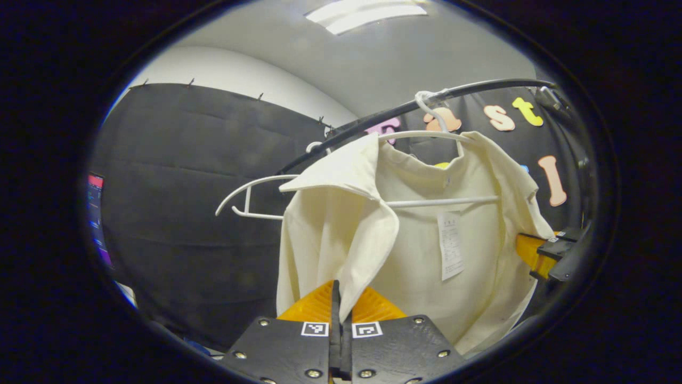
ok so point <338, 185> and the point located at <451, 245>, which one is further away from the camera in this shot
point located at <451, 245>
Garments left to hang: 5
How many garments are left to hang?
5 garments
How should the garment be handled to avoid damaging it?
It should be gripped gently by the fabric and moved slowly so that it does not stretch or tear.
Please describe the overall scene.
A cream-coloured garment hangs from a dark rail in front of black curtains, with colourful letters visible in the background. Gripper jaws with orange parts are near the fabric, and a bright ceiling light is overhead.
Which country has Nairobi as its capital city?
Kenya
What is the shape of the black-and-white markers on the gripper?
The markers are approximately square.
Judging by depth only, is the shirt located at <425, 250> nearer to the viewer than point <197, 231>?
yes
